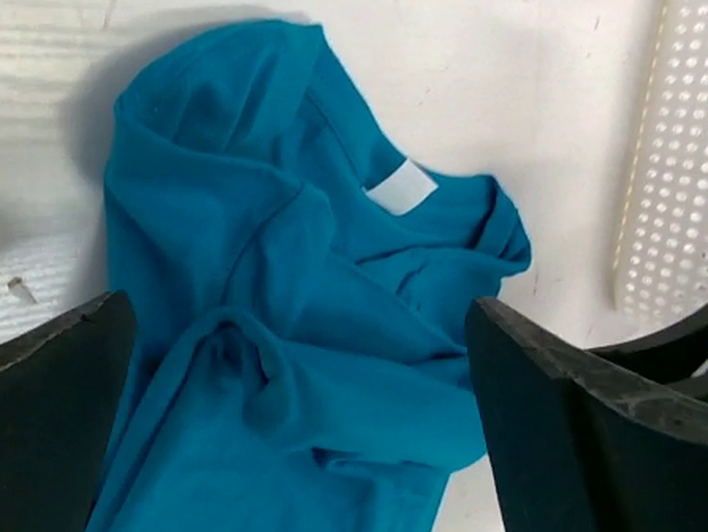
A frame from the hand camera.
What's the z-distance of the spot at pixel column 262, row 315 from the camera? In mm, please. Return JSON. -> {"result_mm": 217}
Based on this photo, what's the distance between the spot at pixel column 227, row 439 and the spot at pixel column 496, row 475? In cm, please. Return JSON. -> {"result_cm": 11.5}
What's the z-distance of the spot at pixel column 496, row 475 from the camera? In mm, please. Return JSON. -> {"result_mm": 129}
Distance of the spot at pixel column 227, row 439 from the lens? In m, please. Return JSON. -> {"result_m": 0.217}
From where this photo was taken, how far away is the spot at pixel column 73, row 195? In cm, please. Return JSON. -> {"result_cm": 16.6}
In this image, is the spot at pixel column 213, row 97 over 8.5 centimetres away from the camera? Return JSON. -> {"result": true}
